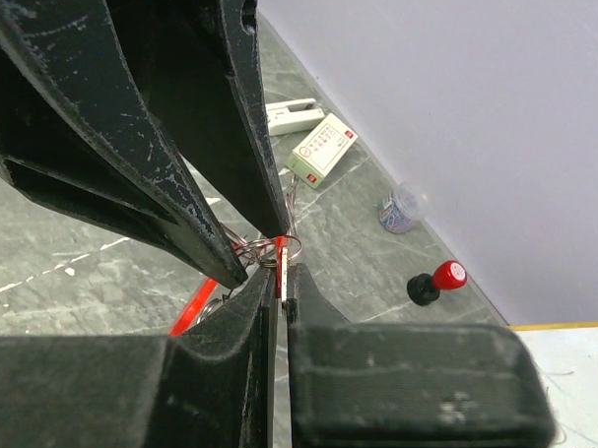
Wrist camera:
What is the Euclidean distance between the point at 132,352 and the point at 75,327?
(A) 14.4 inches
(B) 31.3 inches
(A) 14.4 inches
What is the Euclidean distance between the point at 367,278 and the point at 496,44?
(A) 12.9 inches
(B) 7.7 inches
(A) 12.9 inches
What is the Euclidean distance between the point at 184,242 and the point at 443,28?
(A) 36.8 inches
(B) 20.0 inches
(B) 20.0 inches
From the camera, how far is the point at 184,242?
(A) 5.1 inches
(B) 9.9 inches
(A) 5.1 inches
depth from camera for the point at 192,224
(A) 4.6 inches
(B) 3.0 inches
(A) 4.6 inches
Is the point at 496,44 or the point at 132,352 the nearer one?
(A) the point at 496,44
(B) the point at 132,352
(B) the point at 132,352
